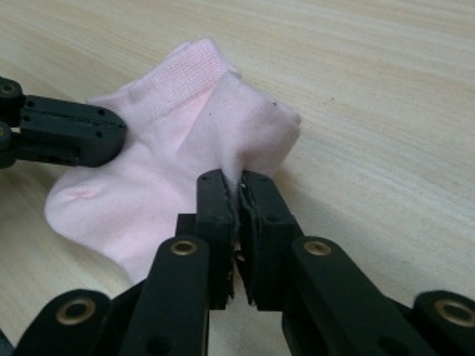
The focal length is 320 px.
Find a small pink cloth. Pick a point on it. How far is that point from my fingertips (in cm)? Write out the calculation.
Where the fingertips would meet: pixel (229, 196), depth ≈ 11.2 cm
Small pink cloth: pixel (208, 125), depth ≈ 9.3 cm
Forward = object depth - fingertip depth = 9.3 - 11.2 = -1.9 cm
Right of the fingertips ≈ -0.8 cm
Down from the fingertips ≈ -2.2 cm
Total distance = √(forward² + right² + down²) = √((-1.9)² + (-0.8)² + (-2.2)²) = 3.0 cm
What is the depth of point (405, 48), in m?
0.137
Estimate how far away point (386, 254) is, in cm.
11.0
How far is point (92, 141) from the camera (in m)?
0.129
